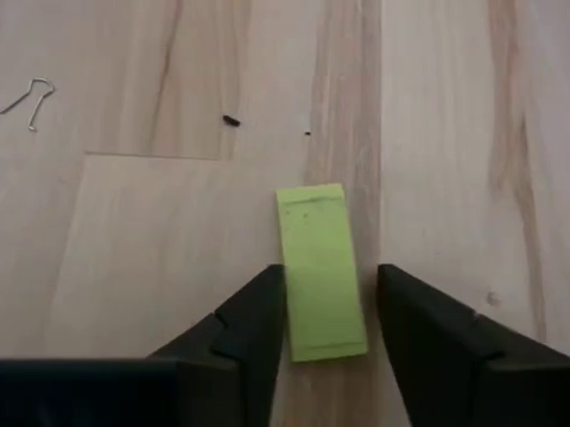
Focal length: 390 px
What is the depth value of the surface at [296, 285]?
about 95mm
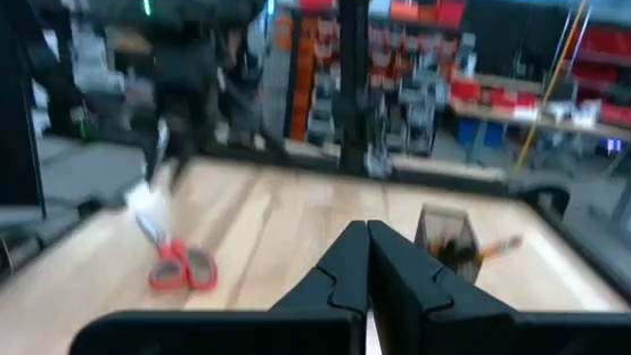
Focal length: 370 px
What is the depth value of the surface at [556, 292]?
about 472mm
